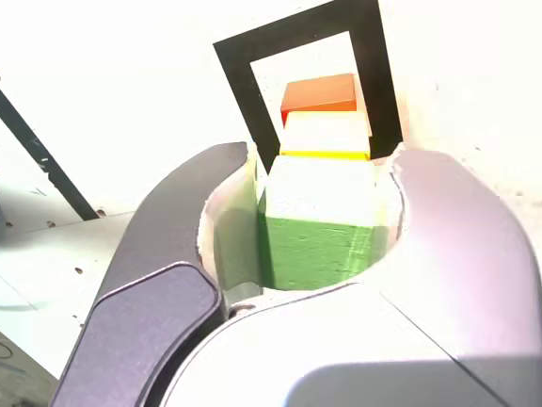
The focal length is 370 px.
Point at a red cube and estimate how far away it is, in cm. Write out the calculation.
Pixel: (320, 93)
Endpoints: (281, 105), (354, 91)
Size in pixels = √((354 − 281)² + (105 − 91)²) = 74 px
Actual size ≈ 4.0 cm
Depth = focal length × actual size / size in pixels = 370 × 4.0 / 74 = 20.0 cm
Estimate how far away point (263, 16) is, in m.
0.211
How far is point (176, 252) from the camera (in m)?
0.077
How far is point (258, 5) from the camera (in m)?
0.209
